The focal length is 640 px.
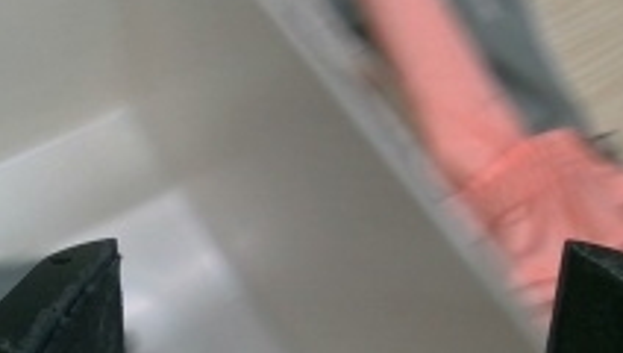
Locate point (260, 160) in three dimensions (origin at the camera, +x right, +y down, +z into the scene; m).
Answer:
(-0.017, -0.005, 0.204)

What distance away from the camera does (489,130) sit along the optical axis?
26.5 centimetres

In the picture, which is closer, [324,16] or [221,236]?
[221,236]

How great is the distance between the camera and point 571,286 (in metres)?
0.095

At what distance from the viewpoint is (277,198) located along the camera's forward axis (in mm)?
205

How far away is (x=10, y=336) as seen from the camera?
67 millimetres

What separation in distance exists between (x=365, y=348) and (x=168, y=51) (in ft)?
0.393

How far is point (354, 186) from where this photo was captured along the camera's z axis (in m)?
0.169

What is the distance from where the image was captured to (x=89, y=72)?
0.835 feet

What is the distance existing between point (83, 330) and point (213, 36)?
5.16 inches

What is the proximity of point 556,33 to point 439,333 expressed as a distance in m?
0.252

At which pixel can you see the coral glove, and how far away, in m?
[503,110], 0.274 m

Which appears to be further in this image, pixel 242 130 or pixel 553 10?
pixel 553 10

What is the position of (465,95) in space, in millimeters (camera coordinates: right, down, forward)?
(63, -33, 269)

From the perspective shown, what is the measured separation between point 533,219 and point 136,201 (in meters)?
0.158

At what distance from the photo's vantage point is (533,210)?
0.249 meters

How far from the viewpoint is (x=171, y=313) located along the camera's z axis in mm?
242

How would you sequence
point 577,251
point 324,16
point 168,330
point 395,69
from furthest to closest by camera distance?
point 324,16, point 395,69, point 168,330, point 577,251
